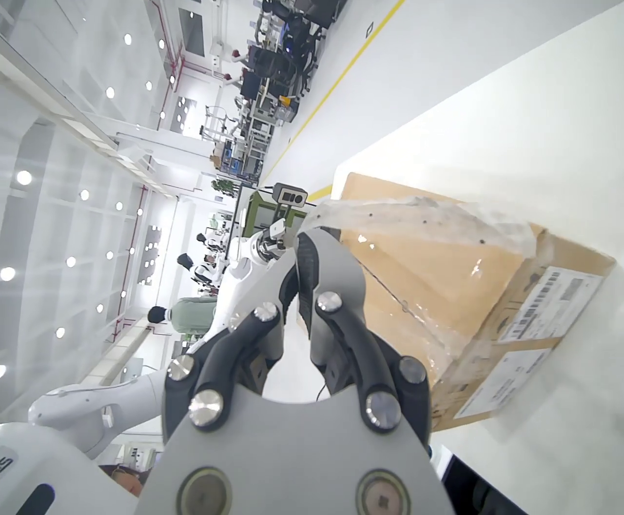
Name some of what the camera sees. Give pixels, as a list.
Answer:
- clear tape (419,214)

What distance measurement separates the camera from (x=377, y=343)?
7.9 centimetres

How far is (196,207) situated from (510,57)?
7014 millimetres

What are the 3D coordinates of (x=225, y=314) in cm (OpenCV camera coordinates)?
(-17.3, 14.8, 52.6)

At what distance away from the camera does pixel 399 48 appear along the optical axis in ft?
5.76

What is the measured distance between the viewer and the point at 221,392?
5.7 cm

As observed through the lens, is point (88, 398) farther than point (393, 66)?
No

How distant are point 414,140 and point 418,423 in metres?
0.56

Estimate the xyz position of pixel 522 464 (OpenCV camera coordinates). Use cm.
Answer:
(26.3, 25.5, 23.2)

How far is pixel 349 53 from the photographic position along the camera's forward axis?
263.3 cm

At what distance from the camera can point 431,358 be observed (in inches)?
8.23

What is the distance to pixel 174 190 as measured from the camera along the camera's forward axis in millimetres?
6725

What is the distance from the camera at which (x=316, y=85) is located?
3.56m

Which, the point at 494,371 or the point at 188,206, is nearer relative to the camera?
the point at 494,371

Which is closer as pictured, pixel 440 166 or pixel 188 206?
pixel 440 166

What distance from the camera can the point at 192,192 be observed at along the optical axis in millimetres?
6708

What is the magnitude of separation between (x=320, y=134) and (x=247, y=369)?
326.6cm

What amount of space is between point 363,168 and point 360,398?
68.9 centimetres
